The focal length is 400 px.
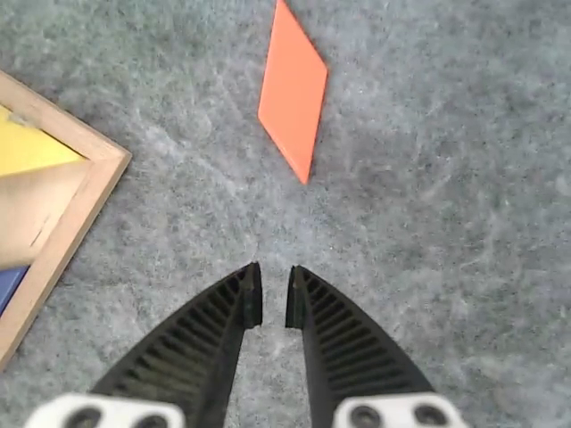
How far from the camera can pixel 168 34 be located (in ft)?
0.557

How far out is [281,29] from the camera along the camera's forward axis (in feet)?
0.537

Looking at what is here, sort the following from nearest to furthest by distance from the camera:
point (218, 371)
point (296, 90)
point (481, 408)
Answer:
point (218, 371)
point (296, 90)
point (481, 408)

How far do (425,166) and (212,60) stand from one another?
0.103 m

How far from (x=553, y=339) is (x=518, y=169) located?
0.267 feet

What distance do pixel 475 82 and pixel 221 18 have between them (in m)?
0.112

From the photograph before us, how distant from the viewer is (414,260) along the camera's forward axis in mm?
183

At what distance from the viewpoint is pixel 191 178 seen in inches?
6.93

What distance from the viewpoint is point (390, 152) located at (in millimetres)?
178

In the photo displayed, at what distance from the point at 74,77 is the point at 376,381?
0.167m

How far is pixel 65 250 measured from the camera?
0.562 feet

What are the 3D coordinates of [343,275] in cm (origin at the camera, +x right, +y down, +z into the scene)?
(2.3, 2.8, 18.4)

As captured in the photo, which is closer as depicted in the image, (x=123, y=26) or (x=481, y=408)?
(x=123, y=26)

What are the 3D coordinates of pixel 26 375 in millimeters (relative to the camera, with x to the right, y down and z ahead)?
(-123, 74, 184)

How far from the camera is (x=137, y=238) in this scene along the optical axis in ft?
0.586

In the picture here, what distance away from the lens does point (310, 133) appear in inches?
6.65

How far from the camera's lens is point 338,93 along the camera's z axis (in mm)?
175

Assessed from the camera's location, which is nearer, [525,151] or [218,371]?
[218,371]

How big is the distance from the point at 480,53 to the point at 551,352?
0.464 feet

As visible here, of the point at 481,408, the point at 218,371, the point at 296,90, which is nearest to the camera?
the point at 218,371

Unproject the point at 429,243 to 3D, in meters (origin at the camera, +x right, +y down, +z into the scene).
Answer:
(0.061, 0.013, 0.182)

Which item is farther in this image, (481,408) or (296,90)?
(481,408)

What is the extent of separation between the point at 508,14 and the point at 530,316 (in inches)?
5.32
